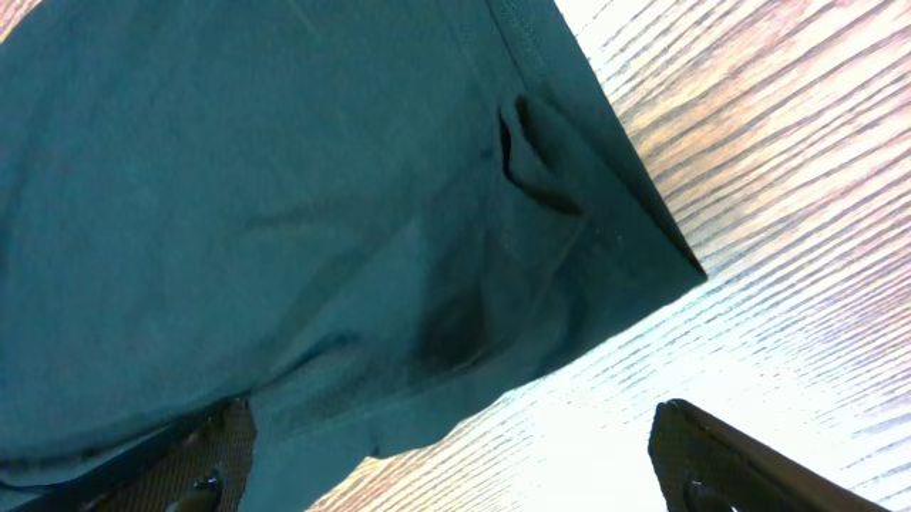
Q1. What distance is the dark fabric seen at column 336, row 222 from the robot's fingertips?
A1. Roughly 5.8 inches.

